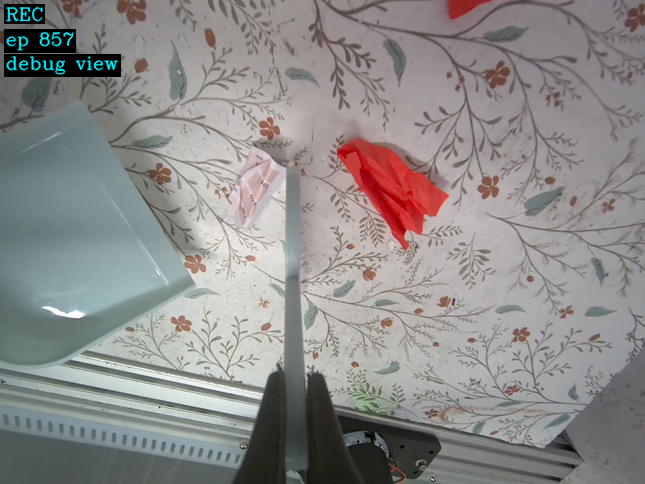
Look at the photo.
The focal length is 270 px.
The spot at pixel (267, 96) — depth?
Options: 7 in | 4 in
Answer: 7 in
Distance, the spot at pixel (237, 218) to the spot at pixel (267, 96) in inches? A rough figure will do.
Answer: 3 in.
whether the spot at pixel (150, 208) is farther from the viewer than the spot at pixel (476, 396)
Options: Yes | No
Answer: No
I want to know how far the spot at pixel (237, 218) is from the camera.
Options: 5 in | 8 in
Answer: 8 in
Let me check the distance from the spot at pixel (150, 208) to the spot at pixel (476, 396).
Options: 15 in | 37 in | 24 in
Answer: 15 in
